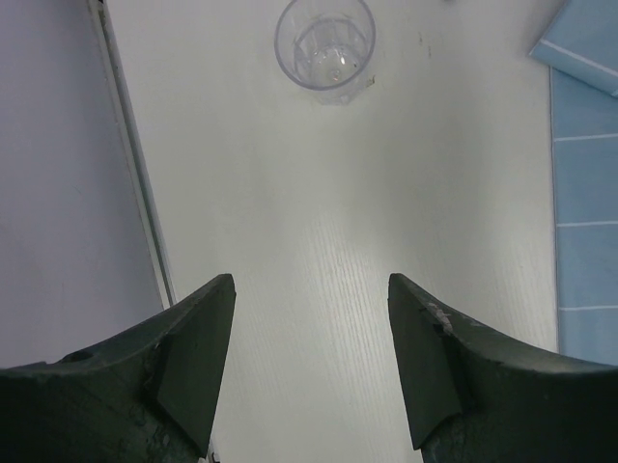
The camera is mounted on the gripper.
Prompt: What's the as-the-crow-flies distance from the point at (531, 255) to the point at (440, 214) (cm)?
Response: 10

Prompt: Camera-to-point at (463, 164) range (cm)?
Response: 38

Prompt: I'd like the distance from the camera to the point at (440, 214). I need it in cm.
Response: 38

